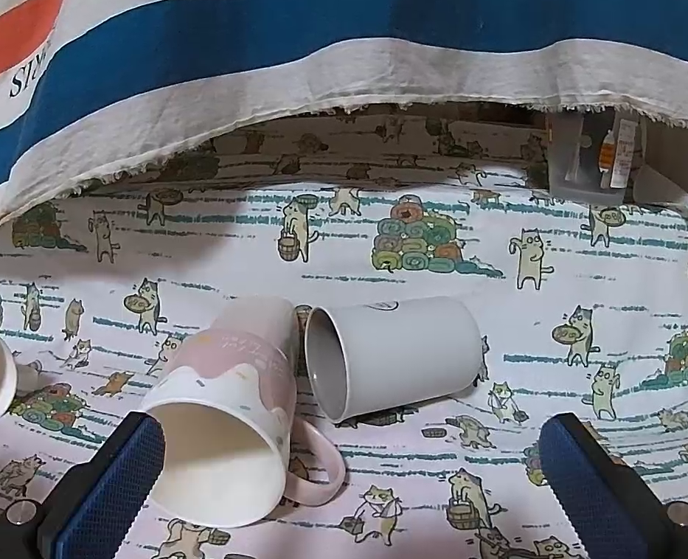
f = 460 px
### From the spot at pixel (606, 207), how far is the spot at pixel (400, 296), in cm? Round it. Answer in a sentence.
The distance separating the spot at pixel (606, 207) and the spot at pixel (400, 296) is roughly 20 cm.

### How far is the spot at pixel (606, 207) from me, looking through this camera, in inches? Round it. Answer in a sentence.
From where the picture was taken, the spot at pixel (606, 207) is about 14 in away.

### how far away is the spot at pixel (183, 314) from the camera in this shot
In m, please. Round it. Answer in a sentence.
From the lens, the spot at pixel (183, 314) is about 0.40 m away.

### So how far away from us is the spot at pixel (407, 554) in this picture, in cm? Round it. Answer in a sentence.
In camera coordinates, the spot at pixel (407, 554) has a depth of 19 cm.

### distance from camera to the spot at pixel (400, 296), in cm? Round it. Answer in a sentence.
The distance from the camera to the spot at pixel (400, 296) is 38 cm.

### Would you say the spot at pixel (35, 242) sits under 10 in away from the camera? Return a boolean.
False

